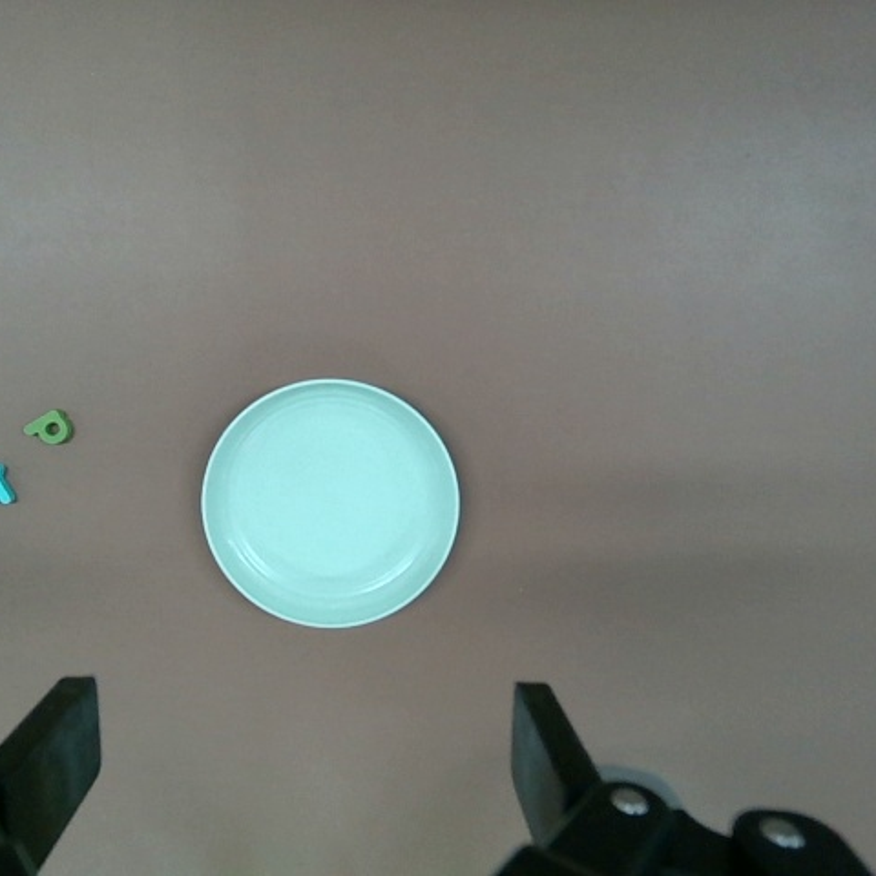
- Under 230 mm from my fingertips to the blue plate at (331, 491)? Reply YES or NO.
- NO.
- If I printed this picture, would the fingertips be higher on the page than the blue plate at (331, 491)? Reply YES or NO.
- NO.
